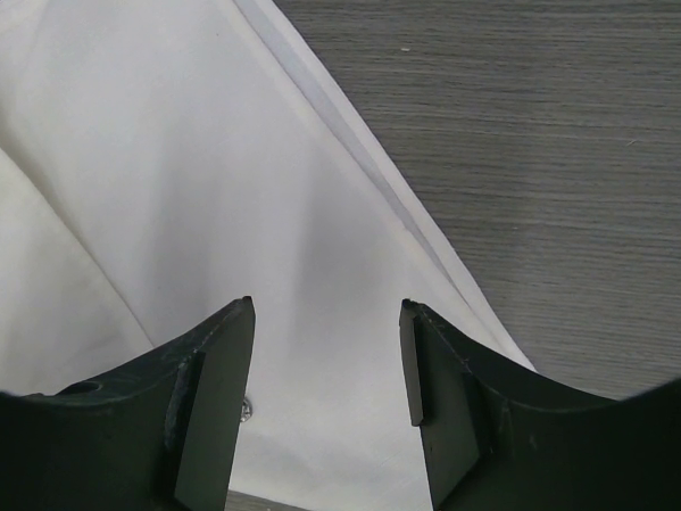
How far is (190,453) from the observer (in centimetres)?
8.7

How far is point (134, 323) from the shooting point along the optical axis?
255 millimetres

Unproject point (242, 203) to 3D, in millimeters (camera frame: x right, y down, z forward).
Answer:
(-55, -29, 249)

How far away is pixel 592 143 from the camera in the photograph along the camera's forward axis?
227 millimetres

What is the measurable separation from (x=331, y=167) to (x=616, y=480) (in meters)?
0.212

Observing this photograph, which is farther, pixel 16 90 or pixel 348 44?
pixel 16 90

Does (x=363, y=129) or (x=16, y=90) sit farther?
(x=16, y=90)

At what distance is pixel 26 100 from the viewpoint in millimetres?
264

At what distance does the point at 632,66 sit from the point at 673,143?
0.044 m

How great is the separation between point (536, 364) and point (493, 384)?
0.567 feet

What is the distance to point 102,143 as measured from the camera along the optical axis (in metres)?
0.259

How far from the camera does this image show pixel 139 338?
25.5cm

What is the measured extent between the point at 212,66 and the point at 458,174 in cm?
14.9

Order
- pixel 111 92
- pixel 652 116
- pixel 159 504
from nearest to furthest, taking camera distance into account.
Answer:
pixel 159 504
pixel 652 116
pixel 111 92

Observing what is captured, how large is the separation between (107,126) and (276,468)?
219mm

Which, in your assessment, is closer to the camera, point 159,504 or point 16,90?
point 159,504

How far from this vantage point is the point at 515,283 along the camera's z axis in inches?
9.15

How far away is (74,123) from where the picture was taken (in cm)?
26.1

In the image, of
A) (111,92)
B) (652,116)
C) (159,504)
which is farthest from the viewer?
(111,92)

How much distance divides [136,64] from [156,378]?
0.769ft

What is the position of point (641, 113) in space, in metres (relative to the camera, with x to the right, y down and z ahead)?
(0.151, -0.071, 0.224)

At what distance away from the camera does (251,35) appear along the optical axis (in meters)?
0.246

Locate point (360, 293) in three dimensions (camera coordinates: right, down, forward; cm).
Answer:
(1.1, 2.0, 24.2)
